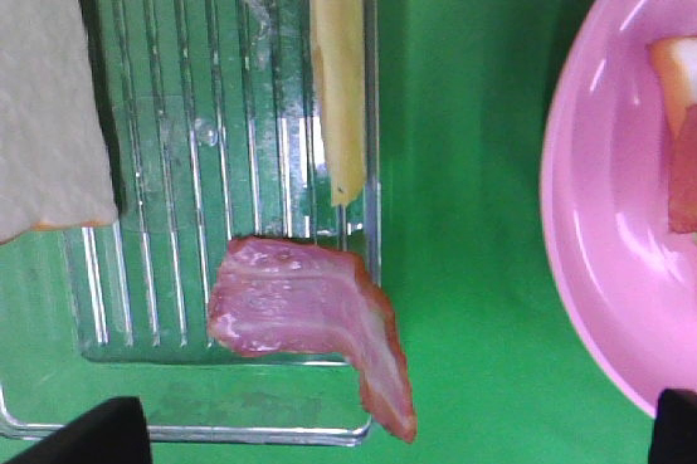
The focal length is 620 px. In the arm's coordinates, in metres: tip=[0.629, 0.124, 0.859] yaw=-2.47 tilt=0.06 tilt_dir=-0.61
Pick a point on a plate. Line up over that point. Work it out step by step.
Plate: pixel (635, 288)
Spot straight below the gripper: (400, 351)
Error right in the image ≈ 0.089 m
Error up in the image ≈ -0.008 m (measured parallel to the ground, though from here the point appears above the landing spot)
Image right, in the arm's axes = (cos(yaw), sin(yaw)) = (cos(-2.47), sin(-2.47)) = (-0.783, -0.622)
Image up, in the arm's axes = (-sin(yaw), cos(yaw)) = (0.622, -0.783)
Move = error right × image right + error up × image up = 0.089 × (-0.783, -0.622) + (-0.008) × (0.622, -0.783) = (-0.075, -0.049) m
Goal = tip + move = (0.629, 0.124) + (-0.075, -0.049) = (0.554, 0.075) m
Distance to move = √((-0.075)² + (-0.049)²) = 0.090 m
Lined up before the move (within 0.02 m)? 0.090 ≥ 0.02, so no
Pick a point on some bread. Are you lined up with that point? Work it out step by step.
Bread: pixel (54, 156)
Spot straight below the gripper: (400, 351)
Error right in the image ≈ -0.113 m
Error up in the image ≈ 0.040 m
Image right, in the arm's axes = (cos(yaw), sin(yaw)) = (cos(-2.47), sin(-2.47)) = (-0.783, -0.622)
Image up, in the arm's axes = (-sin(yaw), cos(yaw)) = (0.622, -0.783)
Move = error right × image right + error up × image up = -0.113 × (-0.783, -0.622) + 0.040 × (0.622, -0.783) = (0.113, 0.039) m
Goal = tip + move = (0.629, 0.124) + (0.113, 0.039) = (0.742, 0.163) m
Distance to move = √(0.113² + 0.039²) = 0.120 m
Lined up (within 0.02 m)? 0.120 ≥ 0.02, so no
